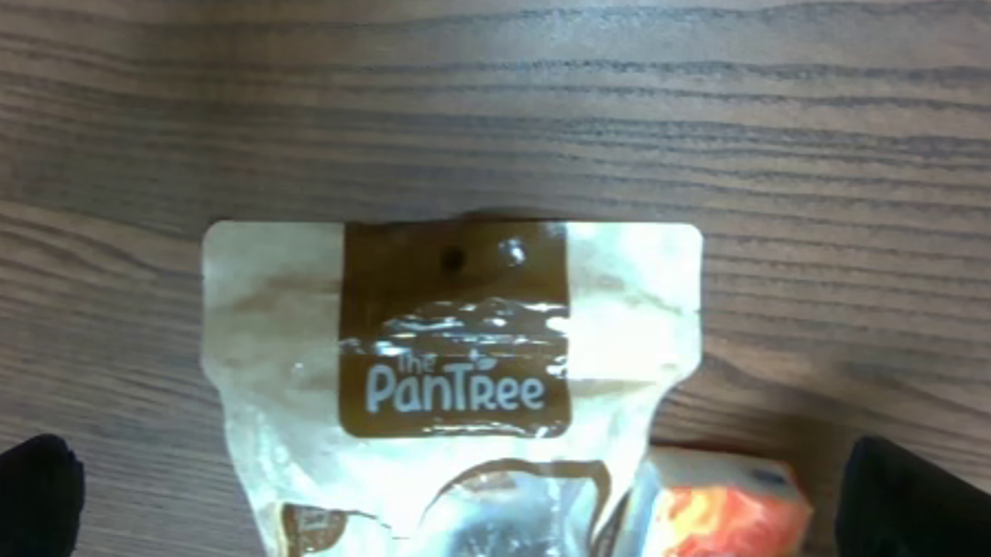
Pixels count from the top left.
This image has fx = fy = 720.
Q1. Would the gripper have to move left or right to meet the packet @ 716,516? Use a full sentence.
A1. To reach the packet @ 716,516, the hand has to go right.

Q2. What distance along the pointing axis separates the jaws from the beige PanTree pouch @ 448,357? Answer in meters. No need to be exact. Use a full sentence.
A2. The forward offset of the beige PanTree pouch @ 448,357 from the gripper's fingertips along the approach axis is 0.10 meters.

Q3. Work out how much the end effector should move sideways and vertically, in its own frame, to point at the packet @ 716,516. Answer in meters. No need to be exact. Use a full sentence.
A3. The sideways and vertical offset from the gripper's axis to the packet @ 716,516 is 0.09 meters right and 0.11 meters down.

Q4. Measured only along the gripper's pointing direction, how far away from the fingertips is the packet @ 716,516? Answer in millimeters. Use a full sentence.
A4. Along the gripper's pointing direction, the packet @ 716,516 lies ahead of the fingertips by 93 millimeters.

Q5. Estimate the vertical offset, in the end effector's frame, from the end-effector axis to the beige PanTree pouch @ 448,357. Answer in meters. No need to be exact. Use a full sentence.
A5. For the arm to point straight at the beige PanTree pouch @ 448,357, its up/down shift in the gripper frame is 0.06 meters down.

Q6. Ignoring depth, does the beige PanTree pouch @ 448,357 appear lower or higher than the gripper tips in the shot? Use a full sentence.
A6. The beige PanTree pouch @ 448,357 is higher in the shot.

